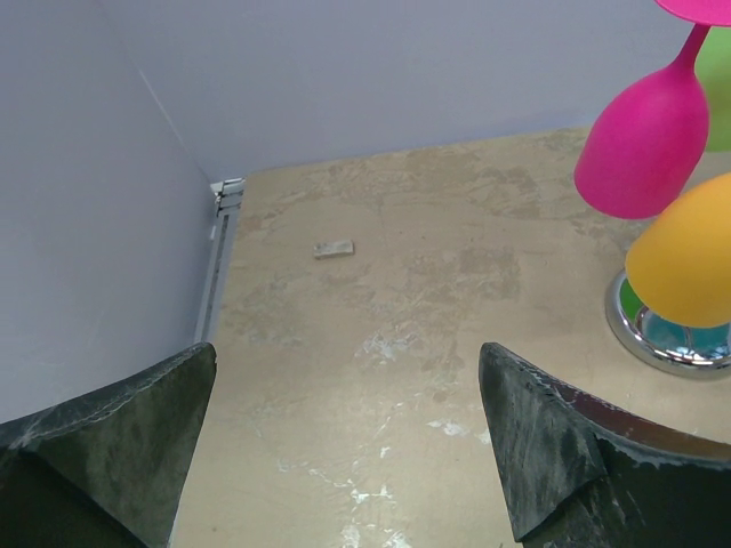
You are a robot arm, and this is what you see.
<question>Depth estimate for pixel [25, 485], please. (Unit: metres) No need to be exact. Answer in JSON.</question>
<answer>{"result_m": 0.07}</answer>
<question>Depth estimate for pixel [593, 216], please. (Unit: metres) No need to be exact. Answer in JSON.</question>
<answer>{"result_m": 0.58}</answer>
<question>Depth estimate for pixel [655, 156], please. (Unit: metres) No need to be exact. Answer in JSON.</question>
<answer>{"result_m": 0.31}</answer>
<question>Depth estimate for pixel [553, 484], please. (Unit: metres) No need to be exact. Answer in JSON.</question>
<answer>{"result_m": 0.09}</answer>
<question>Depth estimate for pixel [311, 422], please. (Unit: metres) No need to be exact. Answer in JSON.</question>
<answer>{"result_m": 0.49}</answer>
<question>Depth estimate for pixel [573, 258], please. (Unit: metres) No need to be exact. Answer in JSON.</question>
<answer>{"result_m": 0.55}</answer>
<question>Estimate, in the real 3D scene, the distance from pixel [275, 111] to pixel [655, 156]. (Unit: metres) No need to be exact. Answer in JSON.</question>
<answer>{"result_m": 0.51}</answer>
